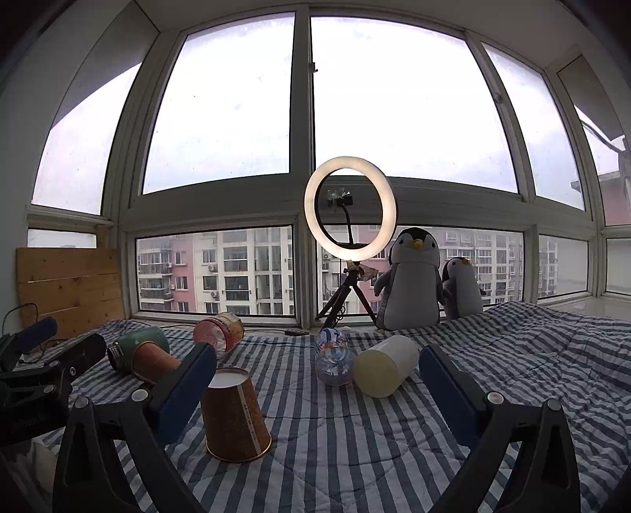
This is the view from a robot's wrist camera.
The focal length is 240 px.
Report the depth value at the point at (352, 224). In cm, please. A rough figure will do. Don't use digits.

sixty-seven centimetres

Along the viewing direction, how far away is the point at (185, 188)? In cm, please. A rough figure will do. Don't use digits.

sixty-eight centimetres

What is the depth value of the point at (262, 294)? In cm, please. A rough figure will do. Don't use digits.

seventy-six centimetres

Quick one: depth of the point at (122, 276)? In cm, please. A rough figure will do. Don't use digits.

seventy centimetres

